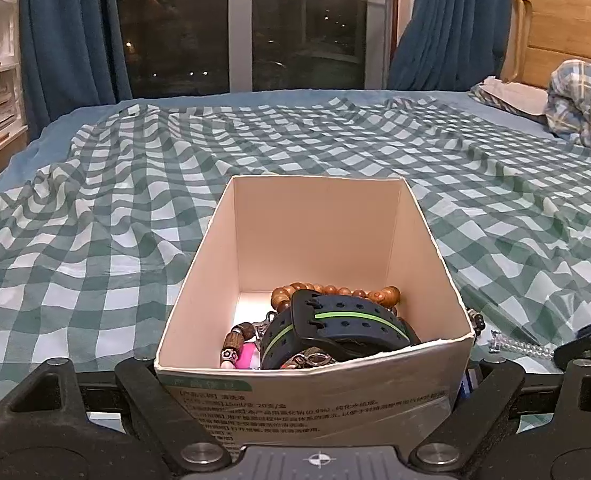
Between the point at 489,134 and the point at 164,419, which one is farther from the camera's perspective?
the point at 489,134

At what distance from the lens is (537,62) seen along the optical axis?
5.127ft

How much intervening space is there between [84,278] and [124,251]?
6.0 cm

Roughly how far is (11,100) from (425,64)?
1.67 meters

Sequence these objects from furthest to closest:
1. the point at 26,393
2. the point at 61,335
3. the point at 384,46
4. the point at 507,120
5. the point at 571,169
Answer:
1. the point at 384,46
2. the point at 507,120
3. the point at 571,169
4. the point at 61,335
5. the point at 26,393

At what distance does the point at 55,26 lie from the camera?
1037 mm

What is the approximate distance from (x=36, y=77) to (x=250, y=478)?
4.947 ft

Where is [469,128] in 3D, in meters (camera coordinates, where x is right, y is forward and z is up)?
(0.515, 1.084, 0.334)

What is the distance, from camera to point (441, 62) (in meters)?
1.59

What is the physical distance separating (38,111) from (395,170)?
124.6 cm

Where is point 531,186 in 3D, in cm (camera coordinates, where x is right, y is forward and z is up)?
(35.9, 53.3, 8.4)

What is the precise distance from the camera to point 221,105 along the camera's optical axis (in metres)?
1.21

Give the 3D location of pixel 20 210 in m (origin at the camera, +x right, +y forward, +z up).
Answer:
(-0.379, 0.455, 0.041)

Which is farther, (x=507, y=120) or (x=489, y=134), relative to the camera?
(x=507, y=120)

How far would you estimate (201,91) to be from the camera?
4.887 ft

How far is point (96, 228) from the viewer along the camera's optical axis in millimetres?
437

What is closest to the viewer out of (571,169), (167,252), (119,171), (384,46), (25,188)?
(167,252)

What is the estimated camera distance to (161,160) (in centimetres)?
66.4

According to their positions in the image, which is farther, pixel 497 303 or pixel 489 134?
pixel 489 134

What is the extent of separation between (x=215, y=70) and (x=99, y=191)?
1102 millimetres

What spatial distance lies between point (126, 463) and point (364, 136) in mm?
911

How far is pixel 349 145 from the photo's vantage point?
2.663ft

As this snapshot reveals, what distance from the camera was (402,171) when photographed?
0.65 m
